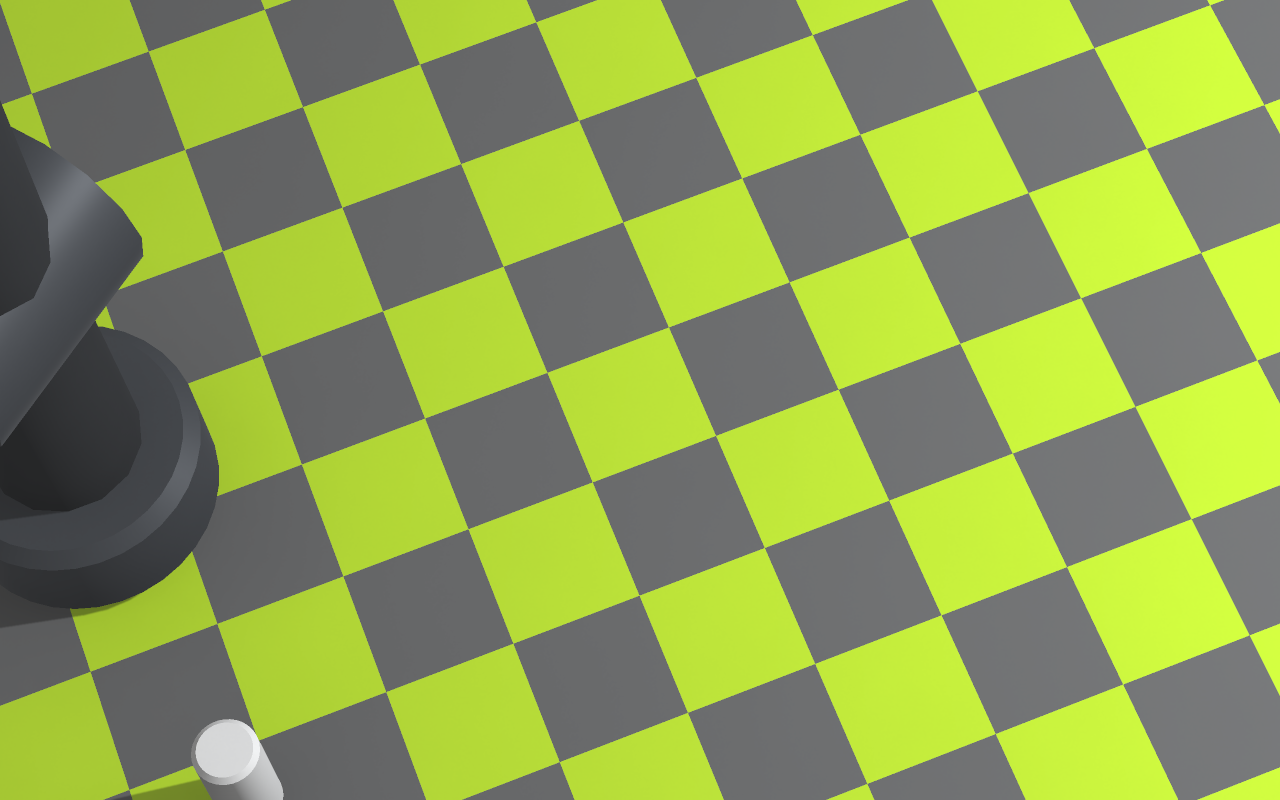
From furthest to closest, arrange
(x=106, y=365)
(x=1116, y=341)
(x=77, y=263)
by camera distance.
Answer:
(x=1116, y=341)
(x=106, y=365)
(x=77, y=263)

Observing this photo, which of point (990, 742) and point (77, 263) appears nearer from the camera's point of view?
point (77, 263)

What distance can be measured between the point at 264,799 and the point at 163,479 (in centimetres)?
9.1

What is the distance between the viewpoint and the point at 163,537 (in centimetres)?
93.2

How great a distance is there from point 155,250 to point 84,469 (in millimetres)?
109

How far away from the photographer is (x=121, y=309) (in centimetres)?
99.1

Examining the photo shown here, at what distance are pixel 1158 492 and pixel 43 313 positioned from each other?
309 mm

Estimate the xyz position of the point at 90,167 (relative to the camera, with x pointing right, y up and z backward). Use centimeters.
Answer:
(-16.1, 6.8, -101.3)

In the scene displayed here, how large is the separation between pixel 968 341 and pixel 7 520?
0.269 meters

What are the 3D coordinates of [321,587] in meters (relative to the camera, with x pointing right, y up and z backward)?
(-0.088, -0.052, -0.949)

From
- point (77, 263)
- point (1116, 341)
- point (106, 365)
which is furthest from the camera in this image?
point (1116, 341)

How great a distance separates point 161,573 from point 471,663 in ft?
0.293

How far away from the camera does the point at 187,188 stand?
100.7 centimetres

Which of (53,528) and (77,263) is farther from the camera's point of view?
(53,528)

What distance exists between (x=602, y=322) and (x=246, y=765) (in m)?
0.173

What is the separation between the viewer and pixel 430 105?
3.325ft

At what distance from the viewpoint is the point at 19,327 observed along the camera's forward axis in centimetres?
83.0

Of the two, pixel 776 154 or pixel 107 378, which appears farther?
pixel 776 154

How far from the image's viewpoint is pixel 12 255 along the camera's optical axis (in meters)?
0.810

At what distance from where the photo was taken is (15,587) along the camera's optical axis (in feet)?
3.096

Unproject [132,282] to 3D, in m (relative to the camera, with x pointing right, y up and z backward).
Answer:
(-0.146, 0.034, -0.995)

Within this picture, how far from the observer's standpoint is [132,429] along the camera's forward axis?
0.923m

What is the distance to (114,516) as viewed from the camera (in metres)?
0.924
